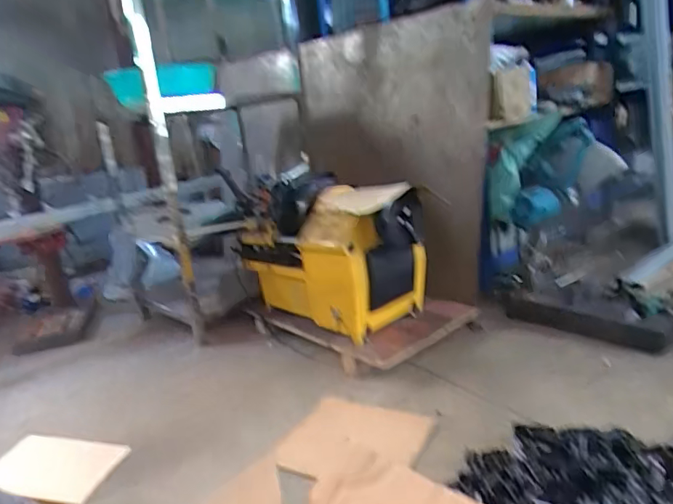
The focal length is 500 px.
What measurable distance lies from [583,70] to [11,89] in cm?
229.9

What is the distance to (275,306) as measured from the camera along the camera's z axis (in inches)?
68.02

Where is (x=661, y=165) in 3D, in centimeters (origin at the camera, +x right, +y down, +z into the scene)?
(137.0, -36.7, 212.7)

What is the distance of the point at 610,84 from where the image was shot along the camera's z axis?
80.51 inches

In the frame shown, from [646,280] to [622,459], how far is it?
1.023 metres

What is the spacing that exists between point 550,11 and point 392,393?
4.596 feet

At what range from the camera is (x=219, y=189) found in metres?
2.374

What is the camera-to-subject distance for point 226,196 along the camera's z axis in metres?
2.286

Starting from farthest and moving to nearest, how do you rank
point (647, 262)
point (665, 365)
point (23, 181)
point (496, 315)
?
1. point (23, 181)
2. point (647, 262)
3. point (496, 315)
4. point (665, 365)

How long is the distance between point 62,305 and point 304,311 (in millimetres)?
1226

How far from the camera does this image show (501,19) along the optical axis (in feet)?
4.860

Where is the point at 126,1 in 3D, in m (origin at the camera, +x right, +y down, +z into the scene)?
(-0.605, -0.720, 1.448)

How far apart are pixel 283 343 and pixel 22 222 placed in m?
1.219

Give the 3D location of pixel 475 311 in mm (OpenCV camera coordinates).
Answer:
(442, 188, 1599)

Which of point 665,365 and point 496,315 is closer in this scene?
point 665,365

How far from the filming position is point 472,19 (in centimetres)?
151.5

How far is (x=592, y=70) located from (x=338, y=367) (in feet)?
5.154

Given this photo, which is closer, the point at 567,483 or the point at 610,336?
the point at 567,483

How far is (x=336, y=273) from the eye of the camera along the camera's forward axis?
1388mm

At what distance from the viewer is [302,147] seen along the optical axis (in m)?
2.130

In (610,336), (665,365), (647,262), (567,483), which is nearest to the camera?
(567,483)

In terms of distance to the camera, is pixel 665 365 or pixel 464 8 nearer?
pixel 665 365

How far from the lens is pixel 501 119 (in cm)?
167.6
